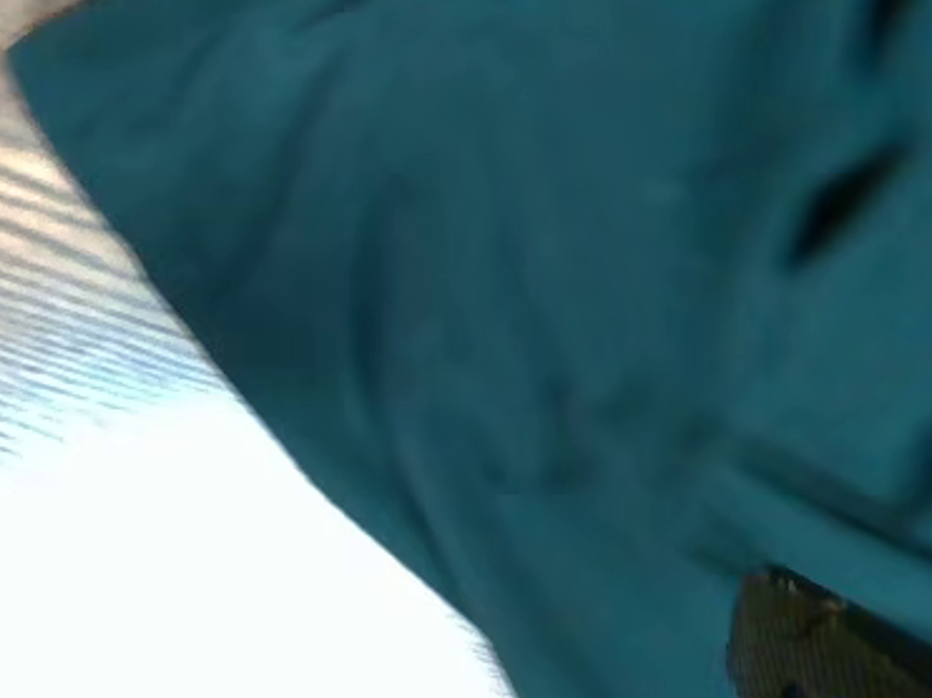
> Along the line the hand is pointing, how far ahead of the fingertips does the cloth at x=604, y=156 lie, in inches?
Roughly 6in
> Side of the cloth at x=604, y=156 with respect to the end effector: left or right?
Right
